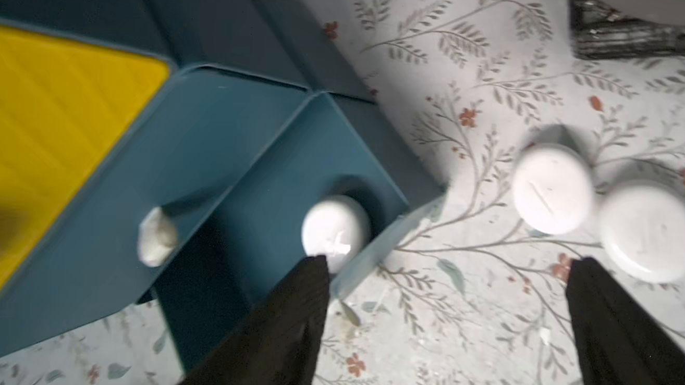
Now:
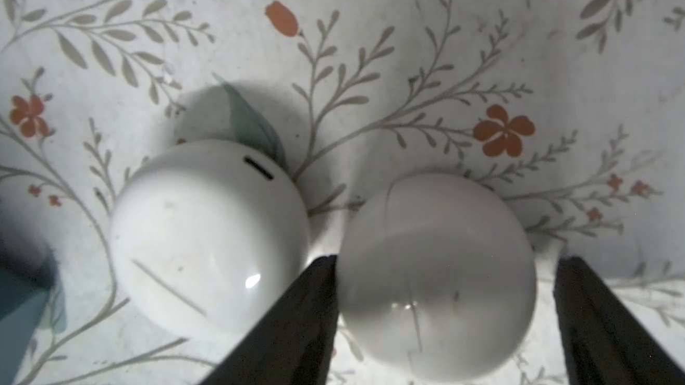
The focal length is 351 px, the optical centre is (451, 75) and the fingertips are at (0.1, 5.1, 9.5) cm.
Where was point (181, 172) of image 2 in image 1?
[556, 150]
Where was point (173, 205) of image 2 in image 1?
[556, 161]
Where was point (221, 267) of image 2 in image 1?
[569, 194]
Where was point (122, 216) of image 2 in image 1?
[526, 161]
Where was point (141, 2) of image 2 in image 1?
[535, 84]
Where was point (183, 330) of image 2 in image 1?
[536, 221]
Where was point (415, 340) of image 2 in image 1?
[642, 247]
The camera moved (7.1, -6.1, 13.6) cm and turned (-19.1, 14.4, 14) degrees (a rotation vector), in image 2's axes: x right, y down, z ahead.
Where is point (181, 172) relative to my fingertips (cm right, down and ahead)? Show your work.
In image 1: (556, 150)
Lens distortion: small
Without the rotation = (556, 150) rotated by (19.1, -14.4, -14) degrees = (465, 16)
Shift in x = 465 - 181 = 284 px
Pixels from centre = 465 - 451 = 14 px
Depth = (focal length * move right - pixels from centre * move ahead) / shift = (351 * 7.1 - 14 * 13.6) / 284 = (2492.1 - 190.4) / 284 = 2301.7 / 284 = 8.1 cm
Right of the camera ≈ -6.3 cm
Down from the camera ≈ 2.1 cm
From the fingertips = (right, down, depth) - fingertips = (-6.3, 2.1, 8.1) - (0.1, 5.1, 9.5) = (-6.4, -3.0, -1.4) cm
Between the fingers? no
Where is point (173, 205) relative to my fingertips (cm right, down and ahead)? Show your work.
In image 1: (556, 161)
Lens distortion: small
Without the rotation = (556, 161) rotated by (19.1, -14.4, -14) degrees = (467, 26)
Shift in x = 467 - 173 = 294 px
Pixels from centre = 467 - 451 = 16 px
Depth = (focal length * move right - pixels from centre * move ahead) / shift = (351 * 7.1 - 16 * 13.6) / 294 = (2492.1 - 217.6) / 294 = 2274.5 / 294 = 7.7 cm
Right of the camera ≈ -6.1 cm
Down from the camera ≈ 2.7 cm
From the fingertips = (right, down, depth) - fingertips = (-6.1, 2.7, 7.7) - (0.1, 5.1, 9.5) = (-6.2, -2.4, -1.8) cm
Between the fingers? no
